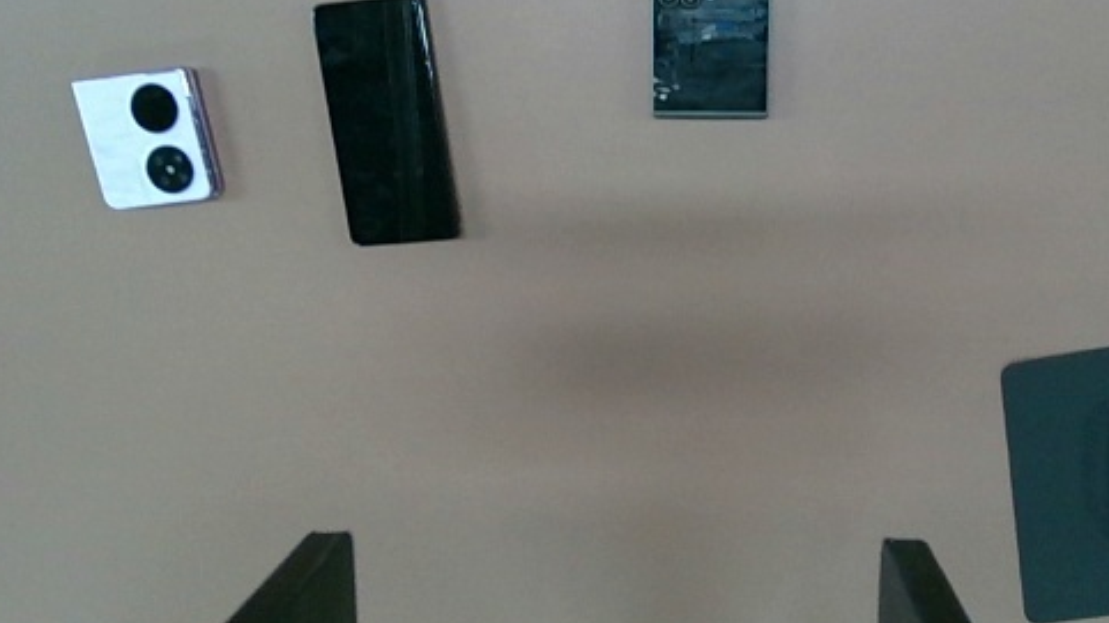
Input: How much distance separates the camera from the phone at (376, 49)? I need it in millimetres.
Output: The camera is separated from the phone at (376, 49) by 554 mm.
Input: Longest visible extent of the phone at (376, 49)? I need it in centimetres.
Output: The true length of the phone at (376, 49), not its pixel size, is 15.5 cm.
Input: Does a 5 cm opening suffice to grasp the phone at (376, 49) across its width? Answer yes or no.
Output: No.
